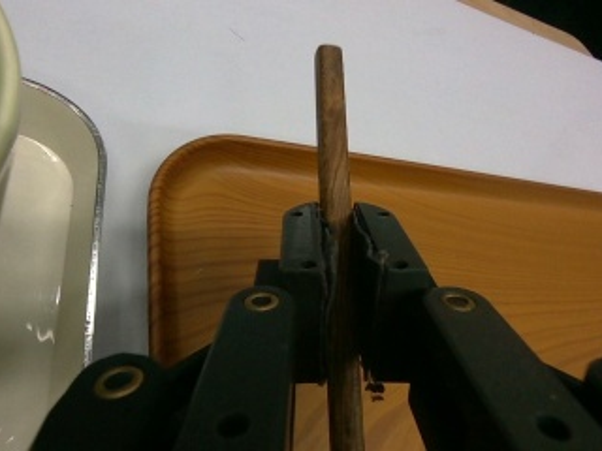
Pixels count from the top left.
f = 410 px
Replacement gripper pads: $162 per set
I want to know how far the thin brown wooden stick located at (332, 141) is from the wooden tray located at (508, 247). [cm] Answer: 14.5 cm
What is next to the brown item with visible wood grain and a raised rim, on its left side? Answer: A cream-coloured dish with a dark, shiny rim is to its left.
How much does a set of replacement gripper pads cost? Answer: $162
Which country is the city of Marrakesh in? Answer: Morocco
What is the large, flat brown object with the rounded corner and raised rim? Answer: A wooden tray
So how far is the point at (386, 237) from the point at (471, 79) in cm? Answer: 26.1 cm
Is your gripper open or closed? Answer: Your gripper is closed on something.
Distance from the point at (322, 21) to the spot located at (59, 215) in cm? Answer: 20.0 cm
